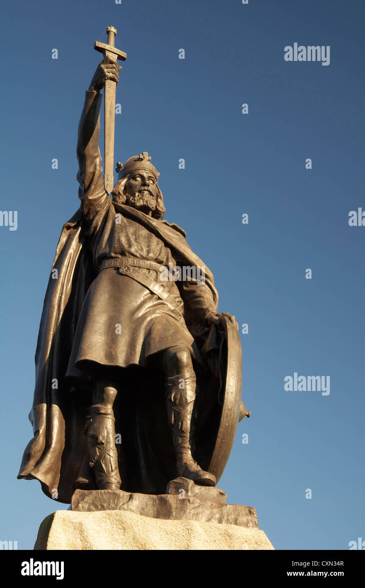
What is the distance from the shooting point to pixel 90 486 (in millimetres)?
7316

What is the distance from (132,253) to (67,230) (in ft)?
3.19

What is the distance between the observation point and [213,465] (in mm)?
7348

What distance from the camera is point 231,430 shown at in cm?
733

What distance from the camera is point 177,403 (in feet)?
24.2

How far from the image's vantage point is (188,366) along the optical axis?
7473 mm

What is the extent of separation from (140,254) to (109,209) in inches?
29.0

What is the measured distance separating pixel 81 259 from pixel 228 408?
267cm

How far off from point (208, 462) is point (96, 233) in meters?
2.95

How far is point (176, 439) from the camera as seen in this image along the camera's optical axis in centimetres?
733

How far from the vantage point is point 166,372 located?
7531mm

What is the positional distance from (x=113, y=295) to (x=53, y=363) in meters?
0.99

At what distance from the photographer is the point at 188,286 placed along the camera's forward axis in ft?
29.1

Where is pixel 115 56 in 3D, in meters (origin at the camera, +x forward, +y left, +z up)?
(8.53, 0.74, 2.61)

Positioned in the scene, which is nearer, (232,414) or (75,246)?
(232,414)

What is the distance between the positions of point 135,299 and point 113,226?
1.04m

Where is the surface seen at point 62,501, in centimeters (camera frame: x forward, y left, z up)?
(774, 120, -207)

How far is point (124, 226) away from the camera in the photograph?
863 cm

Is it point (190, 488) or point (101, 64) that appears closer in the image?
point (190, 488)
